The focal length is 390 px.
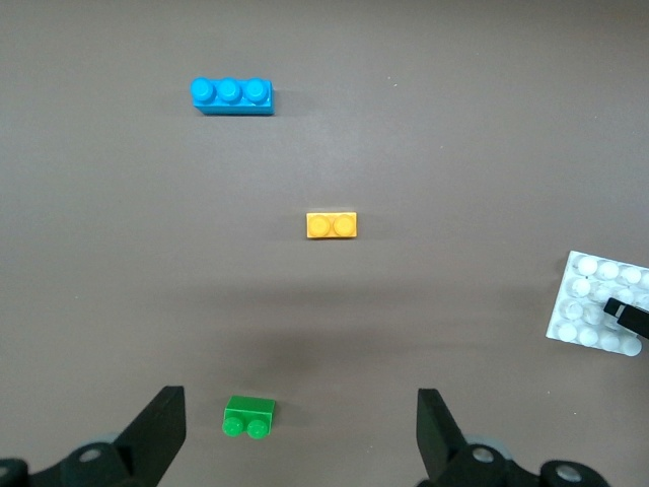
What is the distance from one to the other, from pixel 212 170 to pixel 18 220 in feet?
0.877

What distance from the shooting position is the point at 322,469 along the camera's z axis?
22.51 inches

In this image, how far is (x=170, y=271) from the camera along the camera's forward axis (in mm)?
532

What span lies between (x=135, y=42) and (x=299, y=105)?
22.4 centimetres

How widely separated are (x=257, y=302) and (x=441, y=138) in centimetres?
33.4

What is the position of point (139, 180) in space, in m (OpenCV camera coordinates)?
(-0.249, -0.090, 0.518)

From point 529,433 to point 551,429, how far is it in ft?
0.105

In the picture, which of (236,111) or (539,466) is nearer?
(236,111)

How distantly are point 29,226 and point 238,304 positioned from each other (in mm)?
296

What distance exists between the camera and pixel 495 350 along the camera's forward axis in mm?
558

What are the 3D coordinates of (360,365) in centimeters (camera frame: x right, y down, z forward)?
(4.6, 16.6, 55.5)

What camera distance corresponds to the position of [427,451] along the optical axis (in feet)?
0.434

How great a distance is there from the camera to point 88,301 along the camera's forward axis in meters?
0.534

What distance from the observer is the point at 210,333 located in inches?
21.40

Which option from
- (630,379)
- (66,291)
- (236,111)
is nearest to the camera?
(236,111)

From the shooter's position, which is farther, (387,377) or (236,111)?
(387,377)

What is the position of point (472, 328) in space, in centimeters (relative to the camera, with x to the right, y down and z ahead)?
(20.4, 11.3, 55.4)

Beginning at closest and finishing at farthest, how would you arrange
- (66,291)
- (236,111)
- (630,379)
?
(236,111), (66,291), (630,379)

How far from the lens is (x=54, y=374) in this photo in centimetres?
54.4

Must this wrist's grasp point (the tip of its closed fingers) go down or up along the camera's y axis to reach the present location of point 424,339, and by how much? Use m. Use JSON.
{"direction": "down", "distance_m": 0.067}

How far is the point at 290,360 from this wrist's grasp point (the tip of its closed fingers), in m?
0.401

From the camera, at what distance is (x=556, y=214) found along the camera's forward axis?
1.771 ft

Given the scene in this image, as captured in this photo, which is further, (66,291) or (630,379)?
(630,379)

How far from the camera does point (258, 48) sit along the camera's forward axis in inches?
19.83

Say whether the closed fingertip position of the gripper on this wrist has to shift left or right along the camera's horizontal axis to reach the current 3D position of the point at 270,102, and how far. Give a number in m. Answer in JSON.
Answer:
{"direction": "left", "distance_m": 0.060}

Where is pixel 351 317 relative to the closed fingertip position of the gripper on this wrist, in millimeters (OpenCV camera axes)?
(43, 34, 382)

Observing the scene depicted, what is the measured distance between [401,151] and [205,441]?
0.492 meters
